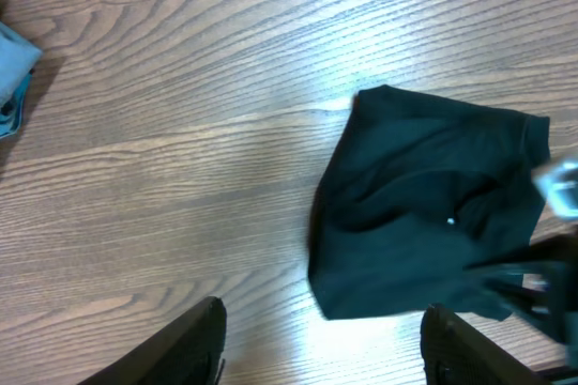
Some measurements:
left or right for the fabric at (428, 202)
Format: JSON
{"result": "right"}

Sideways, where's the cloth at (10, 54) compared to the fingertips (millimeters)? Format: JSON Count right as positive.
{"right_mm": -252}

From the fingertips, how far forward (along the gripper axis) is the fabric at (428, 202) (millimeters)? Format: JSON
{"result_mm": 259}

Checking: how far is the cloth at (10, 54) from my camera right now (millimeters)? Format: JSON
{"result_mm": 275}

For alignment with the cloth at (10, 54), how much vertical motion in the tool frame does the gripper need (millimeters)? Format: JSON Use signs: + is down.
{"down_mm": -51}

